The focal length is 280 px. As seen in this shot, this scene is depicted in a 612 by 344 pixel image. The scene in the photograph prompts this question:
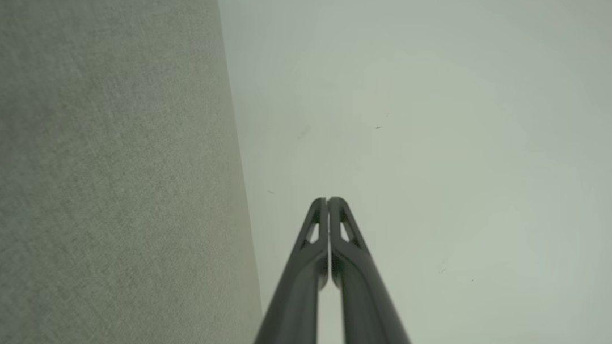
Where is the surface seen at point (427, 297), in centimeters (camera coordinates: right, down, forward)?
(33.3, 34.4, 74.9)

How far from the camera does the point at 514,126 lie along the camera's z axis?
53.4 centimetres

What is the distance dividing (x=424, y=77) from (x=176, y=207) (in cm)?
49.1

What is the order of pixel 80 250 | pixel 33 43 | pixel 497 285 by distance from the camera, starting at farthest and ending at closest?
1. pixel 497 285
2. pixel 80 250
3. pixel 33 43

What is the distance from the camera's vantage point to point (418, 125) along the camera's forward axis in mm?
566

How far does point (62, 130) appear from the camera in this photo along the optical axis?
0.411 feet

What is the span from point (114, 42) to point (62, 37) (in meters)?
0.032

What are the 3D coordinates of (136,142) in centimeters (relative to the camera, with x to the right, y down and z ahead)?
(-10.4, -1.8, 17.3)

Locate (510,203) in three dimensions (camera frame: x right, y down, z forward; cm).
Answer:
(46.9, 7.2, 61.1)

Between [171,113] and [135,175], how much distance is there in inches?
2.30

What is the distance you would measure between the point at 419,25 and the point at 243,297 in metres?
0.538

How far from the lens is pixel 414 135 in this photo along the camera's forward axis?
578 mm

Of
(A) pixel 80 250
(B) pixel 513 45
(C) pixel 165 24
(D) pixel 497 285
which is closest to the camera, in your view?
(A) pixel 80 250

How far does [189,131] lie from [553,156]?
2.217ft

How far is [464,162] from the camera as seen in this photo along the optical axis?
58.9cm

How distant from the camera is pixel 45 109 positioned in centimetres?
11.7

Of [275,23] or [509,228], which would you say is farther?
[509,228]

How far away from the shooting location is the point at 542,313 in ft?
2.380

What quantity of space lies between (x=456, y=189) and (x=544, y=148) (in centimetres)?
19.0

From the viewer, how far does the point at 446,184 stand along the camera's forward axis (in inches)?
24.41

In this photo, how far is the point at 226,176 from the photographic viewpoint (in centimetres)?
32.5

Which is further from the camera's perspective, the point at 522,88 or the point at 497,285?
the point at 497,285

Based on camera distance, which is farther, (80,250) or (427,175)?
(427,175)
